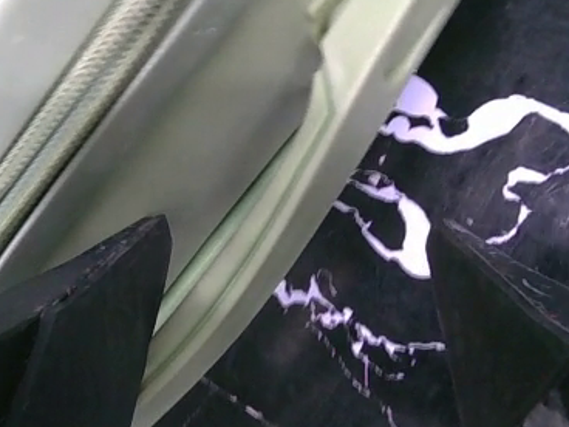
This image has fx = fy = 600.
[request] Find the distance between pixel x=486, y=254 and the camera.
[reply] 11.7 cm
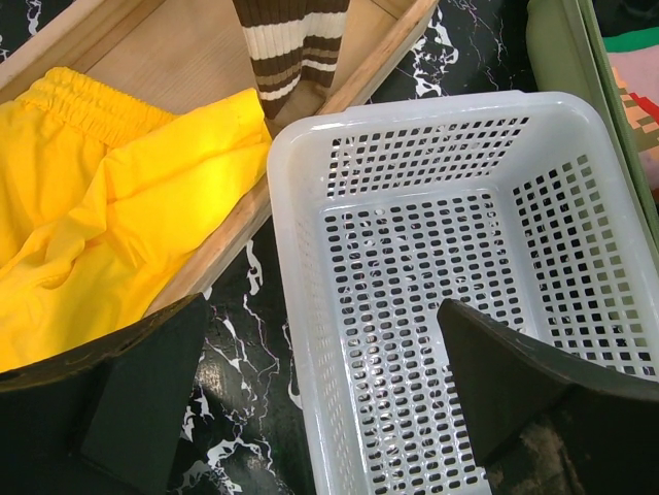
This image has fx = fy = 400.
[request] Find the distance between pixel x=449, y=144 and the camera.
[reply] 32.9 cm
